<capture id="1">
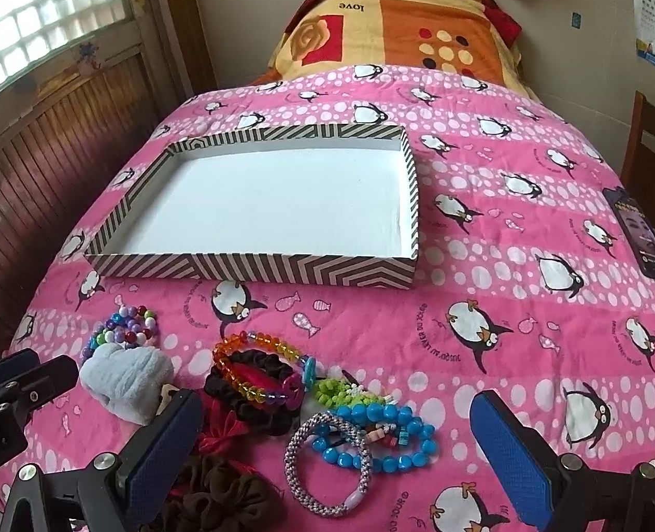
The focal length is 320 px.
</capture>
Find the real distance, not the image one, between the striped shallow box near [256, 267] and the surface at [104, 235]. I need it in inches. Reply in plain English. That's roughly 8.2 inches.
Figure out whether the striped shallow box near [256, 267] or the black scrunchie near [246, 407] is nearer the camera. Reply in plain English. I'd say the black scrunchie.
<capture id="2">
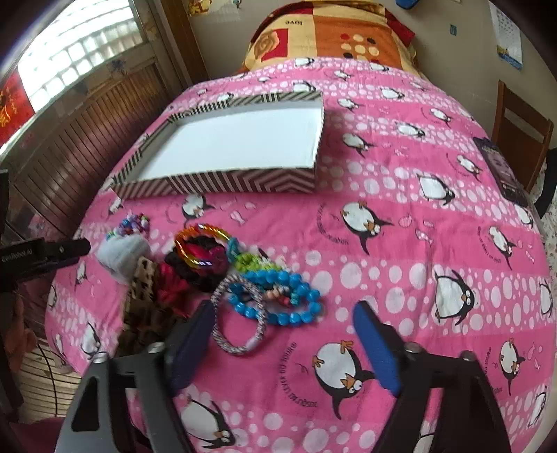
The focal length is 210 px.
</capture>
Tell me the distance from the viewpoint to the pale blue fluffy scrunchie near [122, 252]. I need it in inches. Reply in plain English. That's 6.8 inches.
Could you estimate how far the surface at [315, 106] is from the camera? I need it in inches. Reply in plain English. I'd estimate 12.6 inches.
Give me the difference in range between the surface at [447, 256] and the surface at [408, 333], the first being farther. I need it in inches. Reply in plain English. It's 1.0 inches farther away.
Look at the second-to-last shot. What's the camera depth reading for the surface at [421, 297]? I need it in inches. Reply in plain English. About 9.5 inches from the camera.
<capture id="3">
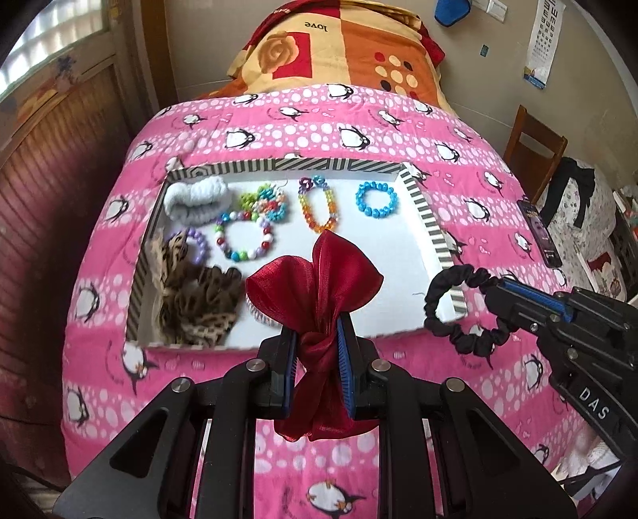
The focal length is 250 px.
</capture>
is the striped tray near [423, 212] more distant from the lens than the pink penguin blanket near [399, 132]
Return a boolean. false
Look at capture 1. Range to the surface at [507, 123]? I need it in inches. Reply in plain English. The surface at [507, 123] sits about 16.3 inches away.
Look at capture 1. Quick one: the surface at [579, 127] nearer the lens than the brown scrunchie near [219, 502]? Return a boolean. false
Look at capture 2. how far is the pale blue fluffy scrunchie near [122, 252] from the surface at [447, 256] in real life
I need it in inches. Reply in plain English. Looks like 12.7 inches.
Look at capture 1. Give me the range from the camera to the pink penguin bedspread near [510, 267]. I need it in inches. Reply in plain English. Looks like 10.1 inches.
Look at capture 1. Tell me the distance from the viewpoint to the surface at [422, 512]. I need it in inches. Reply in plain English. It's about 5.5 inches away.
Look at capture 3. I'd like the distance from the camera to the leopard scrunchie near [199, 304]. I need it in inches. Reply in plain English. The leopard scrunchie near [199, 304] sits about 8.0 inches away.
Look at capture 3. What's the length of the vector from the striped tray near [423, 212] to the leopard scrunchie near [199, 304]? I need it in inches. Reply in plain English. About 10.7 inches, straight-line.
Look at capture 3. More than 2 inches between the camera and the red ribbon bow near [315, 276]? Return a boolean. true
